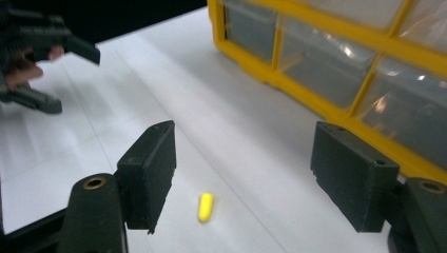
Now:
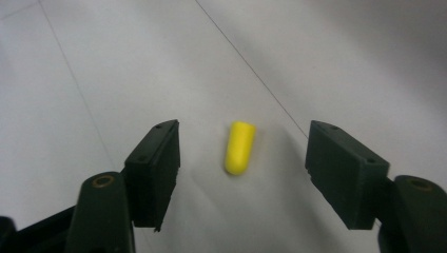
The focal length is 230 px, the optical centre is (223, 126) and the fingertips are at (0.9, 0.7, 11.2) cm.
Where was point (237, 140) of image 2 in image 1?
[204, 202]
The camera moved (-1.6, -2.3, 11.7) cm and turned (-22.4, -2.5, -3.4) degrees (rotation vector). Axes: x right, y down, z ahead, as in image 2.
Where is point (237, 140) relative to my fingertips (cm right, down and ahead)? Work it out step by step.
Match in image 1: (204, 202)
Lens distortion: small
Without the rotation = (204, 202) rotated by (22.4, 2.5, 3.4) degrees = (213, 109)
Shift in y = 109 − 140 = -31 px
Pixels from centre = 109 − 126 = -17 px
Depth = (focal length × move down − pixels from centre × move ahead) / shift = (230 × (-2.3) − (-17) × 11.7) / (-31) = (-529 − (-198.9)) / (-31) = -330.1 / (-31) = 10.6 cm
Right of the camera = (x − centre x) × depth / focal length = (237 − 223) × 10.6 / 230 = 0.6 cm
Down from the camera = (y − centre y) × depth / focal length = (140 − 126) × 10.6 / 230 = 0.6 cm
Offset = (right, down, depth) − fingertips = (0.6, 0.6, 10.6) − (0.9, 0.7, 11.2) = (-0.3, -0.1, -0.6) cm
Between the fingers? yes
